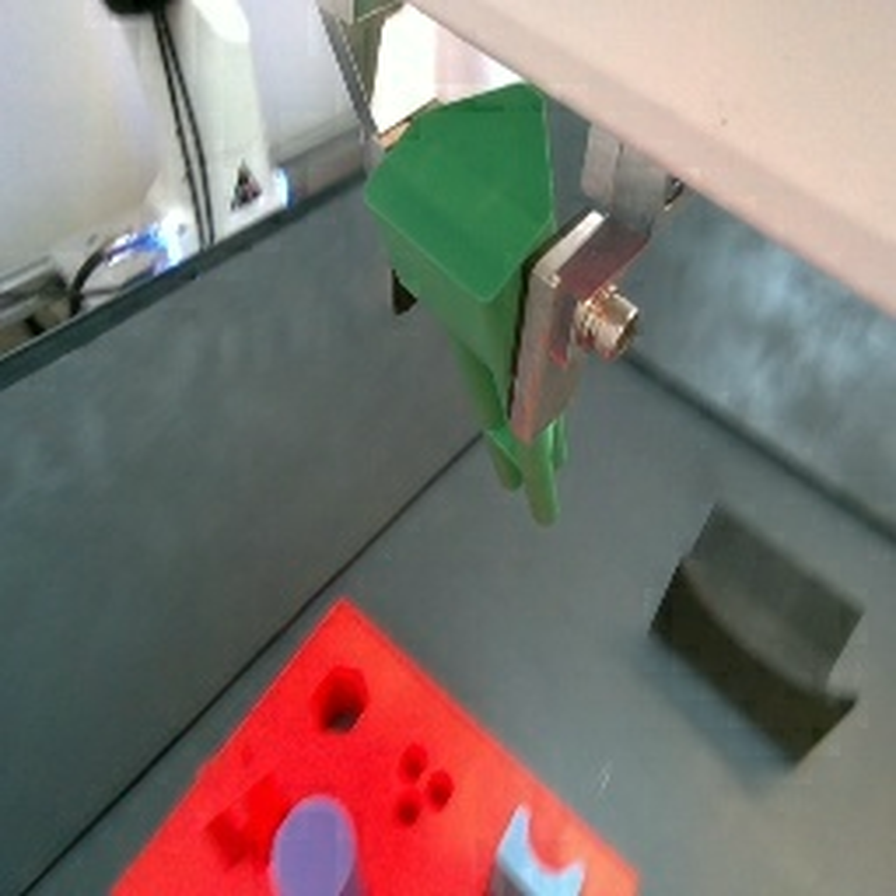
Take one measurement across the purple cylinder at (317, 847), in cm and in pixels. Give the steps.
Actual span: about 3.2 cm
Endpoints: (274, 847), (355, 847)
Span in pixels = 355 - 274 = 81 px
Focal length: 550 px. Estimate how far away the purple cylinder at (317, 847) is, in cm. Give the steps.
Depth = focal length * actual span / span in pixels = 550 * 3.2 / 81 = 21.7 cm
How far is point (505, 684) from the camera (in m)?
0.418
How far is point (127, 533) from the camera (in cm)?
37.4
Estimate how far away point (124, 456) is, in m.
0.375
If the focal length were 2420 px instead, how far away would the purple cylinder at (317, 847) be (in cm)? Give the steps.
Depth = focal length * actual span / span in pixels = 2420 * 3.2 / 81 = 95.6 cm
